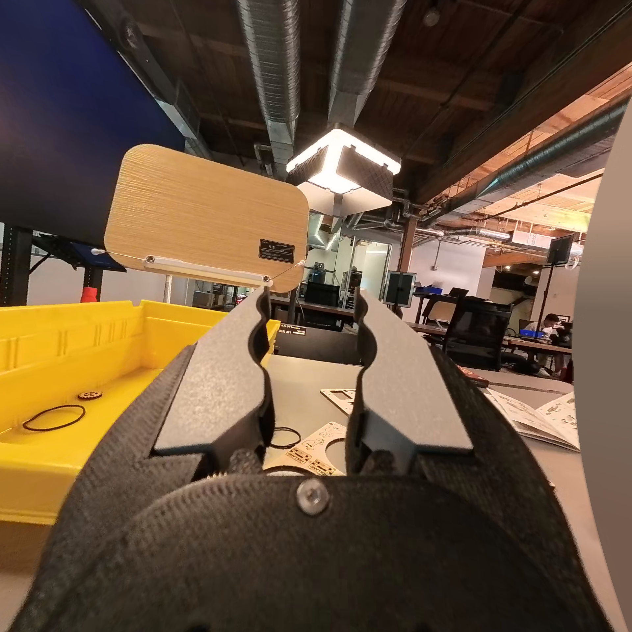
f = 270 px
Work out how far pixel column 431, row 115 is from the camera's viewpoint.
Looks like 356.6 cm.
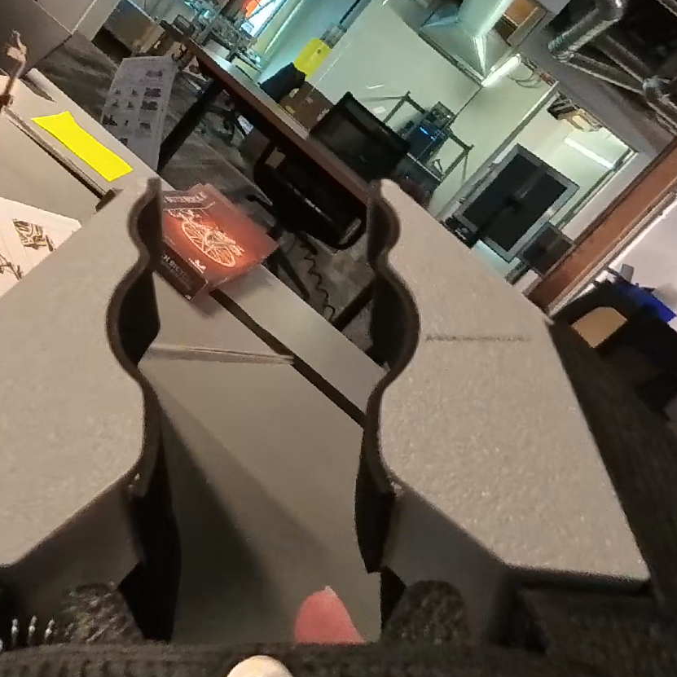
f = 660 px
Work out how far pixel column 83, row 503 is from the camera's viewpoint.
Looks like 6.9 cm.
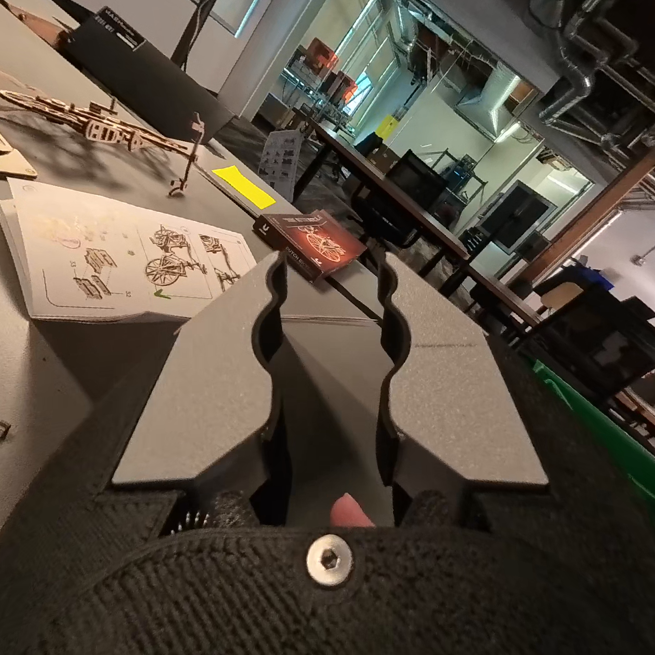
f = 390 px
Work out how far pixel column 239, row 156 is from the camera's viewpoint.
Looks like 343.0 cm.
